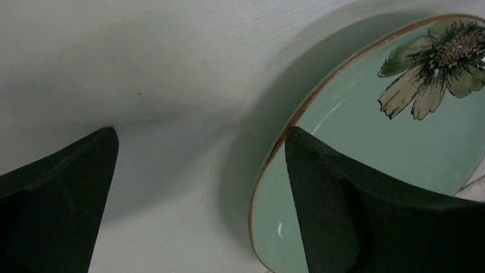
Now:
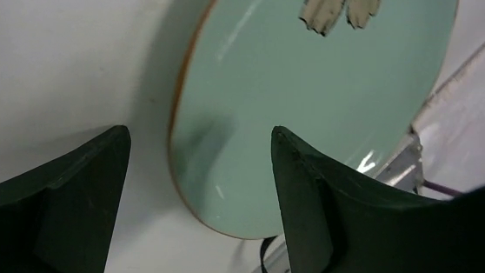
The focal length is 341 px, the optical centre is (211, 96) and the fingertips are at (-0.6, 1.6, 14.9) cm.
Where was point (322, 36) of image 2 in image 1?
[389, 118]
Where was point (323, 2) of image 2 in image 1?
[399, 92]
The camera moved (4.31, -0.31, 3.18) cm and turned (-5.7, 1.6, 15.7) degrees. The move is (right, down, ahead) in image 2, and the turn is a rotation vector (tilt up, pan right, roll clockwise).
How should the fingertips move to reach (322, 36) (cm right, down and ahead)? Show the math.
Match in image 1: (389, 118)
Lens distortion: small
Corrected for the turn = (389, 118) rotated by (5.7, -1.6, -15.7) degrees = (373, 37)
Disparity in x = 373 - 322 = 51 px
Pixels from centre = 373 - 211 = 162 px
Depth = (focal length * move right - pixels from centre * move ahead) / disparity = (341 * 4.31 - 162 * 3.18) / 51 = (1469.71 - 515.16) / 51 = 954.55 / 51 = 18.7 cm
Right of the camera = (x - centre x) * depth / focal length = (322 - 211) * 18.7 / 341 = 6.1 cm
Down from the camera = (y - centre y) * depth / focal length = (36 - 96) * 18.7 / 341 = -3.3 cm
From the fingertips = (right, down, depth) - fingertips = (6.1, -3.3, 18.7) - (-0.6, 1.6, 14.9) = (6.7, -4.9, 3.8) cm
Between the fingers? no
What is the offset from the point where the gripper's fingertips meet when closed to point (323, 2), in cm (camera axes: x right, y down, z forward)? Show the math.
Match in image 1: (399, 92)
Lens distortion: small
Corrected for the turn = (399, 92) rotated by (5.7, -1.6, -15.7) degrees = (377, 9)
Disparity in x = 377 - 323 = 54 px
Pixels from centre = 377 - 211 = 166 px
Depth = (focal length * move right - pixels from centre * move ahead) / disparity = (341 * 4.31 - 166 * 3.18) / 54 = (1469.71 - 527.88) / 54 = 941.83 / 54 = 17.4 cm
Right of the camera = (x - centre x) * depth / focal length = (323 - 211) * 17.4 / 341 = 5.7 cm
Down from the camera = (y - centre y) * depth / focal length = (2 - 96) * 17.4 / 341 = -4.8 cm
From the fingertips = (right, down, depth) - fingertips = (5.7, -4.8, 17.4) - (-0.6, 1.6, 14.9) = (6.3, -6.4, 2.5) cm
Between the fingers? no
